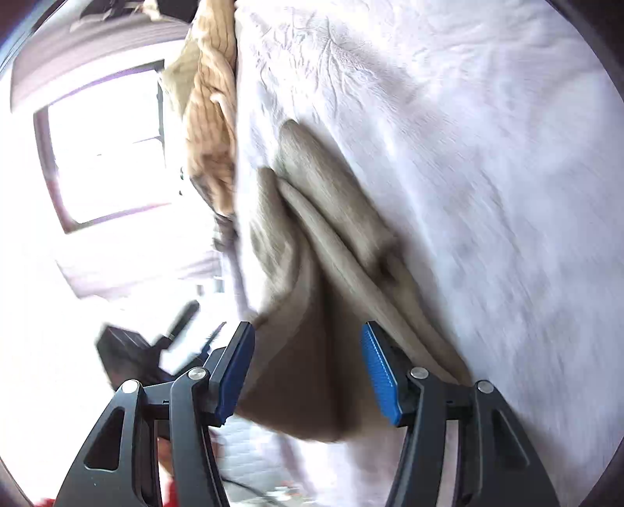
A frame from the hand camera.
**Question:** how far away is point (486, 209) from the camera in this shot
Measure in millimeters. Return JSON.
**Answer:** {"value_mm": 69}

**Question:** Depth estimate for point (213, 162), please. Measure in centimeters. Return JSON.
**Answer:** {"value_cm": 46.9}

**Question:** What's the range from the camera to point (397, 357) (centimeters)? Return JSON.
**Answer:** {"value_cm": 8.4}

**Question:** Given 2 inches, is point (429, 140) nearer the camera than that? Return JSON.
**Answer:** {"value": false}

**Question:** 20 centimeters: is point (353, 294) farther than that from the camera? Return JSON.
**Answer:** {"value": false}

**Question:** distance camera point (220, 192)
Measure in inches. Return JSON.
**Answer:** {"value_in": 20.2}

